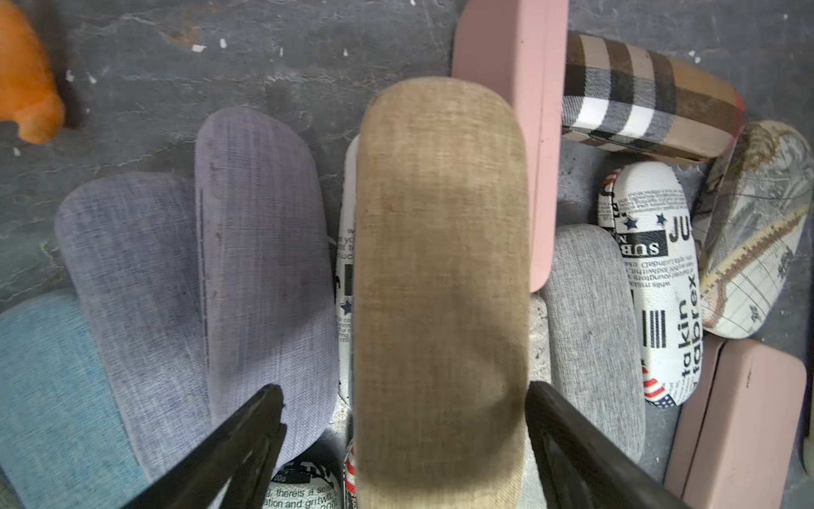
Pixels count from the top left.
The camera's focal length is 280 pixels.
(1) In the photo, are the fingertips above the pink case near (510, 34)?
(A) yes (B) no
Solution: (B) no
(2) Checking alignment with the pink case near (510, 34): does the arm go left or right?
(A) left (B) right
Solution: (B) right
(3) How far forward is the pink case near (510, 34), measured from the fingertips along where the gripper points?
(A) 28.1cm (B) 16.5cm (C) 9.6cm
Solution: (C) 9.6cm
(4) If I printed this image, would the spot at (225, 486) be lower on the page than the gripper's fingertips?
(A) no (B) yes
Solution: (B) yes
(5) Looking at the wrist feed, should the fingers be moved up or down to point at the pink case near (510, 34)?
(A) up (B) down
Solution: (A) up
